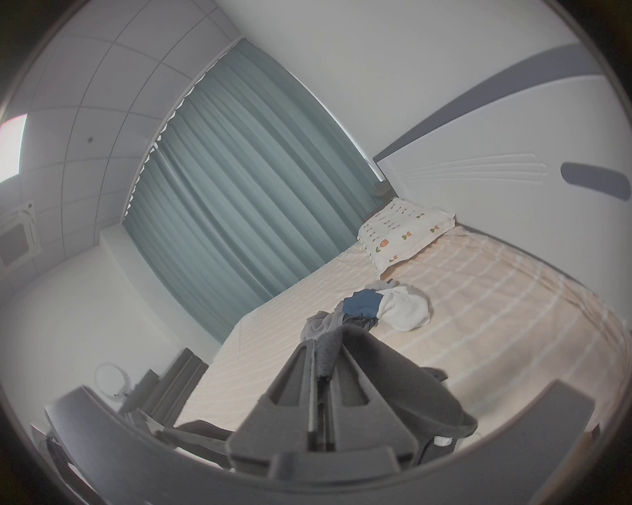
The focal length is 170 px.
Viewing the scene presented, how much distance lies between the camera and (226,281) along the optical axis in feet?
6.650

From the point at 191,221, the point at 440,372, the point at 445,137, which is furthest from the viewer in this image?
the point at 191,221

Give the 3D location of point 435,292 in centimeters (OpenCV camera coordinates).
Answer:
(38.9, 12.7, 47.7)

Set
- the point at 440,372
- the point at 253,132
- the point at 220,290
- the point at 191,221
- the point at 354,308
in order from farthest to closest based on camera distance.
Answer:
the point at 220,290 > the point at 191,221 > the point at 253,132 > the point at 354,308 > the point at 440,372

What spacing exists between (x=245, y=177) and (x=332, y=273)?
1.275m

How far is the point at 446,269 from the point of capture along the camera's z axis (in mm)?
509

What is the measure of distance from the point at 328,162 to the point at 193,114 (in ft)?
5.478

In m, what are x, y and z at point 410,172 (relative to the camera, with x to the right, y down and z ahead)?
(0.472, -0.398, 0.727)

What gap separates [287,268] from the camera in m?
1.864

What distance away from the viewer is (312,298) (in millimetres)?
1066

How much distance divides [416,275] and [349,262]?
563mm

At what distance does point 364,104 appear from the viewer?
668mm

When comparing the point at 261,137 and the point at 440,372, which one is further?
the point at 261,137

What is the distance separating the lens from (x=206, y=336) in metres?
2.439

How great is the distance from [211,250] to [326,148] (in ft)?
5.648

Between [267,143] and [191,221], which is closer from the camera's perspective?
[267,143]

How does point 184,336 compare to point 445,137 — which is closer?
point 445,137

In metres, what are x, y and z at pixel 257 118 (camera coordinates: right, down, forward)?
(-0.561, -1.292, 1.335)

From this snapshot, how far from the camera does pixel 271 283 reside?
1.957 metres

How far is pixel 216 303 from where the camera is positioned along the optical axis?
2.201 meters

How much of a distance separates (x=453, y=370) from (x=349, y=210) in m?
1.476

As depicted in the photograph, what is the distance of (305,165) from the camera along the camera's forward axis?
1471 millimetres

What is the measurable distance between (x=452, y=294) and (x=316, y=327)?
45.2 cm
